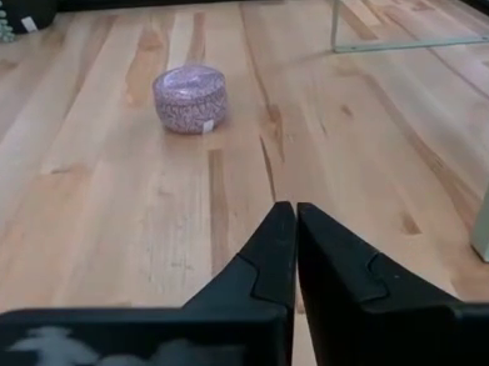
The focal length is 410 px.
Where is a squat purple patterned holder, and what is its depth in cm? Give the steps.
Pixel: (191, 86)
Endpoints: (155, 99), (225, 99)
Span in pixels = 225 - 155 = 70 px
Actual span: about 5.7 cm
Distance = focal length * actual span / span in pixels = 410 * 5.7 / 70 = 33.4 cm
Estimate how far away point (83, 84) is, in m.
0.43
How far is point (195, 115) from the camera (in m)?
0.34
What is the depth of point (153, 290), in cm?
22.6
